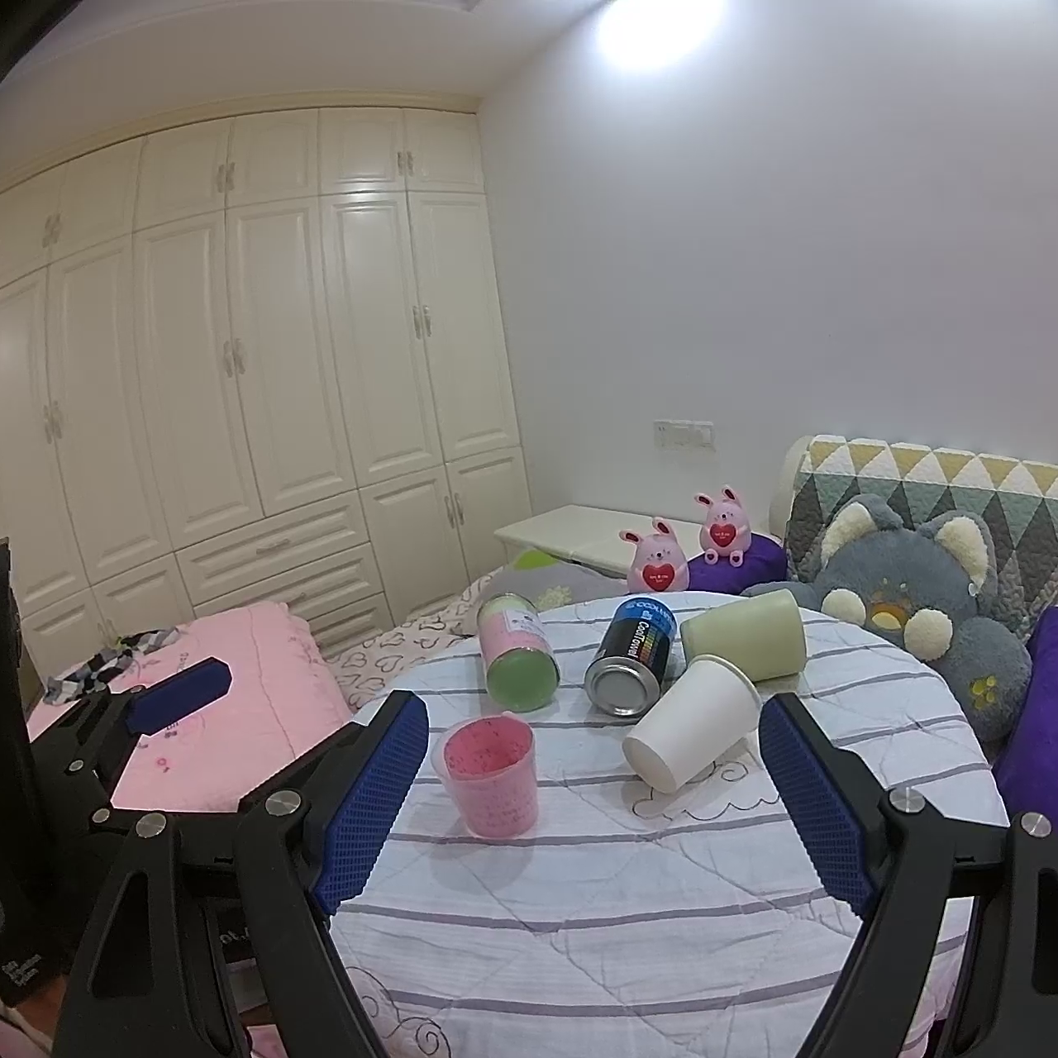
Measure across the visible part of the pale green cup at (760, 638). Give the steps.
Real size ≈ 10.5 cm
Edges: (686, 654), (803, 629)
Size in pixels = sqrt((803 - 686)^2 + (654 - 629)^2) = 120 px
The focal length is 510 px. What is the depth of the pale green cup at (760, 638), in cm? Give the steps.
Depth = focal length * real size / size in pixels = 510 * 10.5 / 120 = 44.6 cm
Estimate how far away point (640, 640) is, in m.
0.44
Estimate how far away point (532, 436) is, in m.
2.26
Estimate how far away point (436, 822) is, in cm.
33.1
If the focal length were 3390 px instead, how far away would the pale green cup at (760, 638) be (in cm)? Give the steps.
Depth = focal length * real size / size in pixels = 3390 * 10.5 / 120 = 296.6 cm
